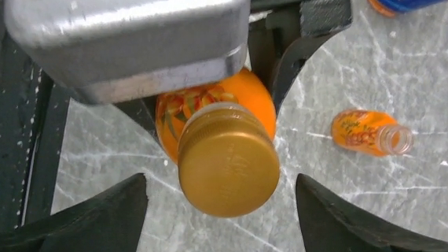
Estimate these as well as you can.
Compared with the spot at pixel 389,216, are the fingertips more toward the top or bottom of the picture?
The fingertips are nearer the top of the picture than the spot at pixel 389,216.
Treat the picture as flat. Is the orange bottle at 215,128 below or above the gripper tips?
The orange bottle at 215,128 appears above the gripper tips in the picture.
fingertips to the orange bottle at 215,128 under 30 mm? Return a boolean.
False
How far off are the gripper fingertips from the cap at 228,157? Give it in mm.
The fingertips are 38 mm from the cap at 228,157.
